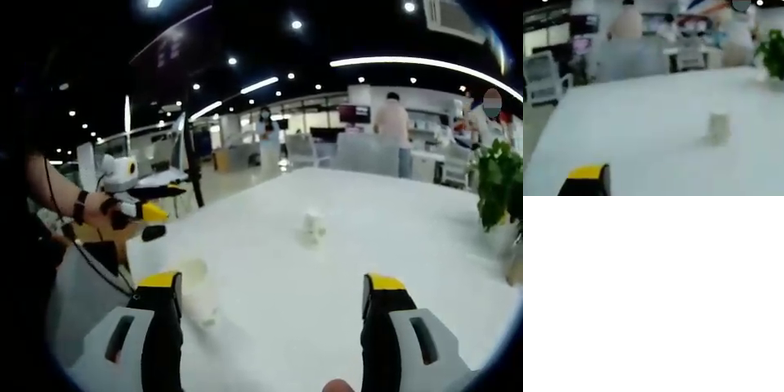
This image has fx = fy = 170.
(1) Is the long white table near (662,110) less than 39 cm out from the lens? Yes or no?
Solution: no
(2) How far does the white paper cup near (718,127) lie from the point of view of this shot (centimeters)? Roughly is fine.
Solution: It's roughly 36 cm from the lens.
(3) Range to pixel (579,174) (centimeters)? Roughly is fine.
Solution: 10 cm, roughly.
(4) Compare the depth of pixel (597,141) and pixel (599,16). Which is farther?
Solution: I think pixel (599,16).
